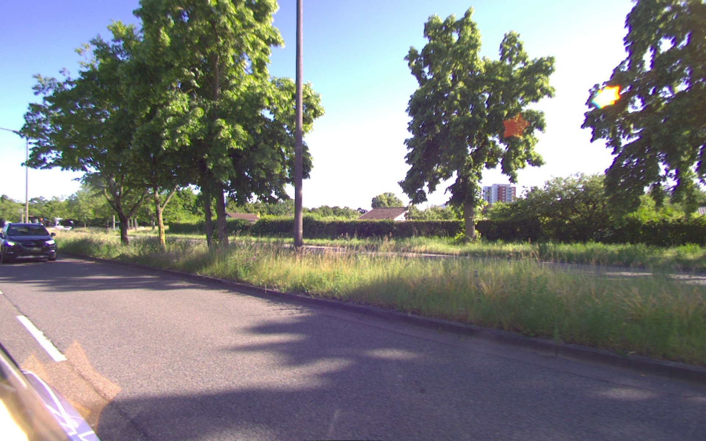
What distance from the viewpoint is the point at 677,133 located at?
47.9 feet

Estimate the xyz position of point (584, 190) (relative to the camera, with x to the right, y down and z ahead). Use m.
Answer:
(15.88, -1.86, 24.64)

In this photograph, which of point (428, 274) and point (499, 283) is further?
point (428, 274)

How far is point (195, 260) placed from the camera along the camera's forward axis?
438 inches

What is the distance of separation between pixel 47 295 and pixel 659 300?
11539mm

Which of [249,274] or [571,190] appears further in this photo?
[571,190]

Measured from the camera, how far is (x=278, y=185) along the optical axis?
12320mm

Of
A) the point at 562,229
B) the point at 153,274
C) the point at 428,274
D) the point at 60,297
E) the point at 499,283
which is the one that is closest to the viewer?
the point at 499,283

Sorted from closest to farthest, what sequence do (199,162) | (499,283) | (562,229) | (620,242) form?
(499,283)
(199,162)
(620,242)
(562,229)

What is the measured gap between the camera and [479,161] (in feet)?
74.7

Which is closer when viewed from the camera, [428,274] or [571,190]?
[428,274]

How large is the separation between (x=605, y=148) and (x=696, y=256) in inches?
243

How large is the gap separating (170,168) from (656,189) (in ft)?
69.0

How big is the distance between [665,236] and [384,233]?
1947cm

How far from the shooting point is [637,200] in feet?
54.4

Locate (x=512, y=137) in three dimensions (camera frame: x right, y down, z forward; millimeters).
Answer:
(8900, -4283, 19862)

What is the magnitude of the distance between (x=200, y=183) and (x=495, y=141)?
19.8 metres

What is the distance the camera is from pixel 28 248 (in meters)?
16.1

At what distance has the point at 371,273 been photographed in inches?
273

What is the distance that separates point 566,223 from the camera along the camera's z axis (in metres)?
29.2

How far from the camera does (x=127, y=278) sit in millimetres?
11214

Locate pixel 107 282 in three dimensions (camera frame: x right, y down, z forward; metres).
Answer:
(-6.78, 1.73, 10.38)

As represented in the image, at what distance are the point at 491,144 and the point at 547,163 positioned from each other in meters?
4.24
